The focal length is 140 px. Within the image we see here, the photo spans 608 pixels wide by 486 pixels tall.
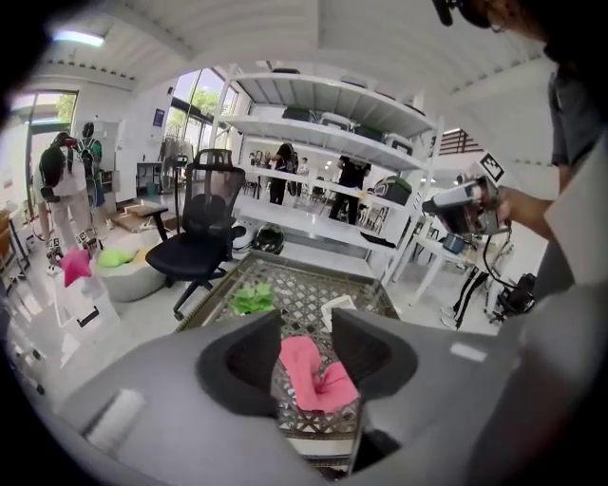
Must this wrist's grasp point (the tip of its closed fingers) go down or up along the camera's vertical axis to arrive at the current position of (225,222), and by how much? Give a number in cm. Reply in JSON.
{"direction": "up", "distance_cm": 15.8}

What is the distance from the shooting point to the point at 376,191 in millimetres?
1261

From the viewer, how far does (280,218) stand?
4.173ft

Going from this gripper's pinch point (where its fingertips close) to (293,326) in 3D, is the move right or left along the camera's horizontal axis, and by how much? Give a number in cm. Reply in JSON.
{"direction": "left", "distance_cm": 4.6}

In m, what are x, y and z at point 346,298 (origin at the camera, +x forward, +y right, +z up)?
(0.419, 0.122, -0.180)

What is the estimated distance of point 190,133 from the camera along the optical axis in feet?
10.574

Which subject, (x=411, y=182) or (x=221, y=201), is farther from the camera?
(x=411, y=182)

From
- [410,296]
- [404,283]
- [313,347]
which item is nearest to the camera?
[313,347]

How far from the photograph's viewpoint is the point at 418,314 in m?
1.348

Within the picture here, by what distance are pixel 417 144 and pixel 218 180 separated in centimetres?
200.1

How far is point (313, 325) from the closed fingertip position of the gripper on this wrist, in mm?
319

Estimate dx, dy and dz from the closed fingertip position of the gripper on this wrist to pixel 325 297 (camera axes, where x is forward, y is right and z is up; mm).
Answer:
(374, 57, -147)

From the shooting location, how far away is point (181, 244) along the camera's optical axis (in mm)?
821

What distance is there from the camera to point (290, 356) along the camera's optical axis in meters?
0.248

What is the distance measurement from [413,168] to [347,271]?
4.212 ft

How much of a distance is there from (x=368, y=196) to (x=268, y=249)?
3.446 ft

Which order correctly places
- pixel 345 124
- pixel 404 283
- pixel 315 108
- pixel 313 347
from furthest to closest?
pixel 404 283 → pixel 315 108 → pixel 345 124 → pixel 313 347

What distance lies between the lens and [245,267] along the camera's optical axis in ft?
1.712

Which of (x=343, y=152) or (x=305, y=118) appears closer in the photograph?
(x=305, y=118)

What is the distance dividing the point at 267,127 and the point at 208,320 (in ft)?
4.935

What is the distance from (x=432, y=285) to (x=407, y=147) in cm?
234.7

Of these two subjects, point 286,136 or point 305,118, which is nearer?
point 305,118

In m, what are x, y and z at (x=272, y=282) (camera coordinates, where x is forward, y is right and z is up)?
(0.495, -0.125, -0.149)

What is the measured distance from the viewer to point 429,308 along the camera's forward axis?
1464mm

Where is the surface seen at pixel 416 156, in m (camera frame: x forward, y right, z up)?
(1.183, 1.184, 0.921)

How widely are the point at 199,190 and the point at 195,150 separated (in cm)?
491.0

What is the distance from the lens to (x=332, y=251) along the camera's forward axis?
1979 millimetres
